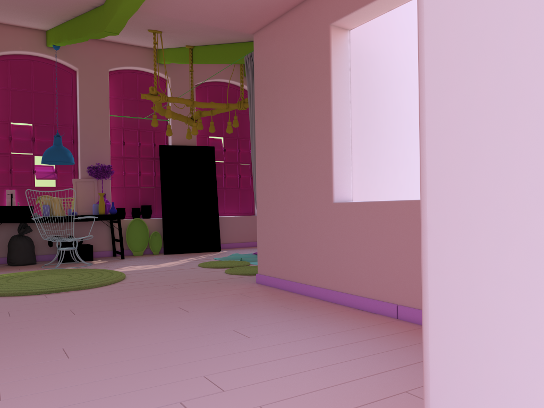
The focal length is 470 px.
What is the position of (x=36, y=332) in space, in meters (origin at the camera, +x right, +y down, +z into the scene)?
(-1.73, 0.91, 3.46)

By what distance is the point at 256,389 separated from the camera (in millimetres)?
2309

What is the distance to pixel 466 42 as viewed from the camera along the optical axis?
0.64 m

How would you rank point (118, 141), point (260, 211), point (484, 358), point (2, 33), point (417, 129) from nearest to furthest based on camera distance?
point (484, 358) < point (417, 129) < point (260, 211) < point (2, 33) < point (118, 141)

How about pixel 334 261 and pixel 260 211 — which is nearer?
pixel 334 261

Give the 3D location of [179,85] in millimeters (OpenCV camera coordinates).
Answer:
(-1914, -2579, 9783)

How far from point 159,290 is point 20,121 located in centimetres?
524

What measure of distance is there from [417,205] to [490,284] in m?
3.01

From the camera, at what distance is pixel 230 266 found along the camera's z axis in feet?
22.9

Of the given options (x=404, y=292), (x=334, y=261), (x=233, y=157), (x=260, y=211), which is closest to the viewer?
(x=404, y=292)

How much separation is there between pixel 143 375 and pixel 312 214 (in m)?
2.50

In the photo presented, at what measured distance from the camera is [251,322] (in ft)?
12.0

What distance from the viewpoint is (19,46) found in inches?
324

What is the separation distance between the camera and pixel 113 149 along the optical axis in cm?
928

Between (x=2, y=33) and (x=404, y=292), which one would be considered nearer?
(x=404, y=292)

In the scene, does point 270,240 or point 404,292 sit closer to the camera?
point 404,292

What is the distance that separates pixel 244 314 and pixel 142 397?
176cm

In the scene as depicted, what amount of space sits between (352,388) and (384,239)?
1.70 metres

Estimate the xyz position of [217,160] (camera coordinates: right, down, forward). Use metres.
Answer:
(-1.21, -1.08, 10.35)

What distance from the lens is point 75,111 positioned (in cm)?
889

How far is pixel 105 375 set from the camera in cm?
255

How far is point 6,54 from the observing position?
27.1 feet

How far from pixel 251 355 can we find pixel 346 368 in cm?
60
